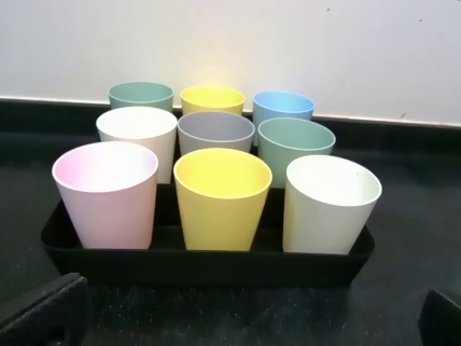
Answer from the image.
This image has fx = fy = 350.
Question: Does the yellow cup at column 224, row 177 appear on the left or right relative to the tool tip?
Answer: left

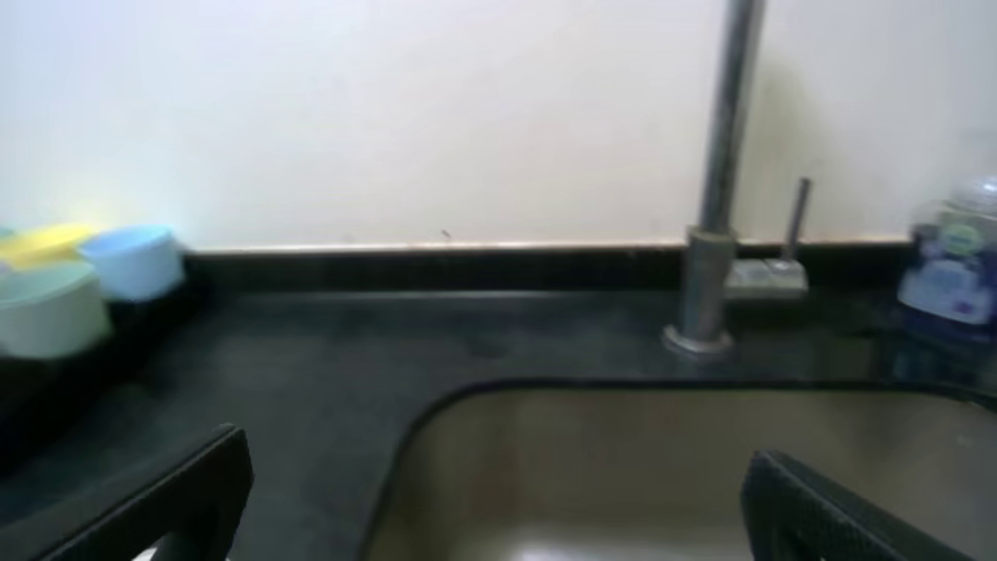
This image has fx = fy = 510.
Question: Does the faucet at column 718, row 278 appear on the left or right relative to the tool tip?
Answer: right

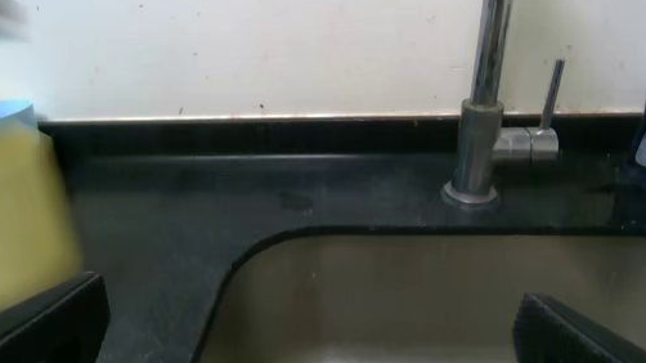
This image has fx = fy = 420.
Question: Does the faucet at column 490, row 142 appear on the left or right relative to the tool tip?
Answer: right

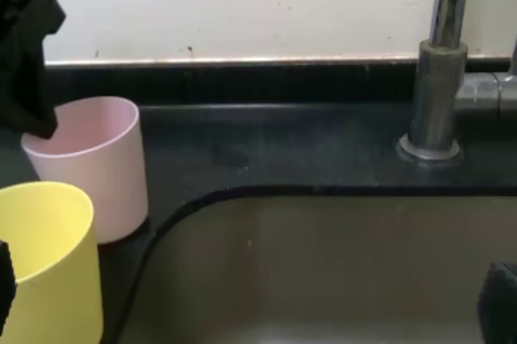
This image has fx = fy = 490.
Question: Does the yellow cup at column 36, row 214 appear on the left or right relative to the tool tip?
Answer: left

